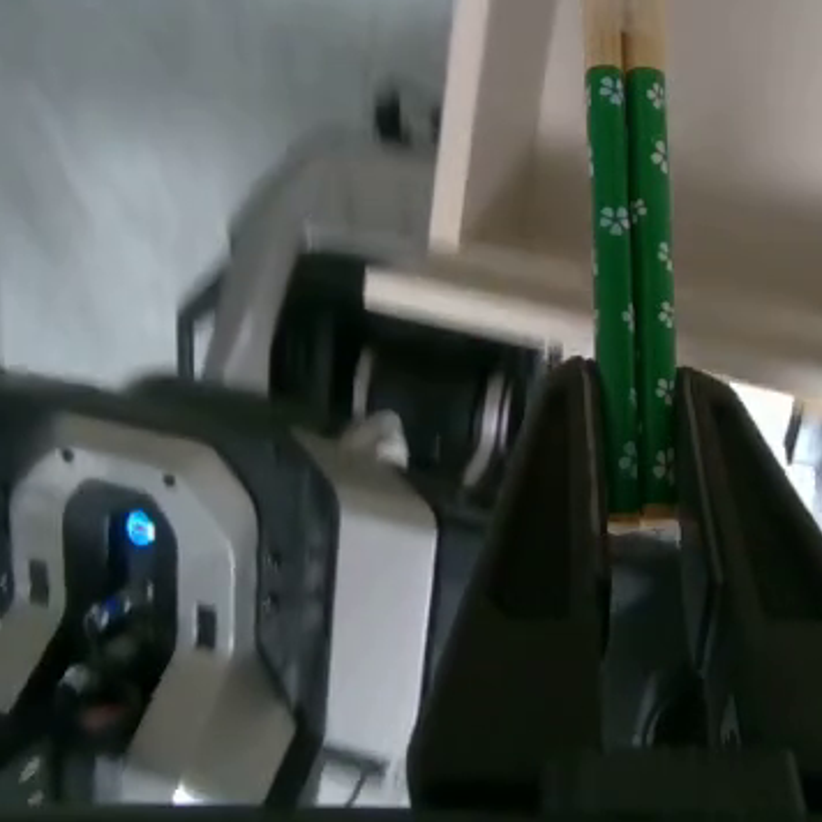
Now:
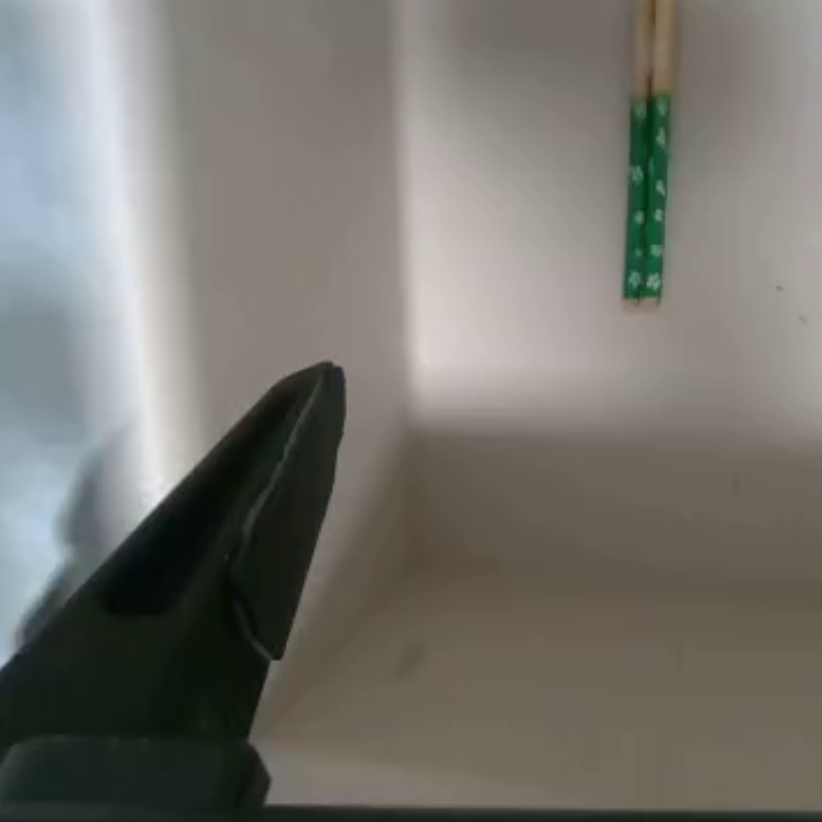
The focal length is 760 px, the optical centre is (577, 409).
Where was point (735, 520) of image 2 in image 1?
[703, 233]
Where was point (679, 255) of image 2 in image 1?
[701, 75]
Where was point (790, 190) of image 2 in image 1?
[768, 48]
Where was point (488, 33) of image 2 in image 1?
out of view
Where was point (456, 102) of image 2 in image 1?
out of view
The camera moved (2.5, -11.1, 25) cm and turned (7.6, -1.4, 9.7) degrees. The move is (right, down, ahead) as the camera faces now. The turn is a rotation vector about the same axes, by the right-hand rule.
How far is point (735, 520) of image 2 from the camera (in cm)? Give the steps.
In image 1: (703, 233)
Lens distortion: small
With the camera's turn undone = (703, 233) rotated by (-7.6, 1.4, -9.7) degrees = (696, 316)
Shift in y = 316 - 520 = -204 px
Pixels from centre = 316 - 409 = -93 px
Depth = (focal length · move down - pixels from centre · move ahead) / shift = (760 · (-11.1) - (-93) · 25) / (-204) = (-8436 - (-2325)) / (-204) = -6111 / (-204) = 30.0 cm
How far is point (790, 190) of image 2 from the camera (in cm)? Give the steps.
In image 1: (768, 48)
Lens distortion: small
With the camera's turn undone = (768, 48) rotated by (-7.6, 1.4, -9.7) degrees = (725, 136)
Shift in x = 725 - 790 = -65 px
Pixels from centre = 725 - 577 = 148 px
Depth = (focal length · move right - pixels from centre · move ahead) / shift = (760 · 2.5 - 148 · 25) / (-65) = (1900 - 3700) / (-65) = -1800 / (-65) = 27.7 cm
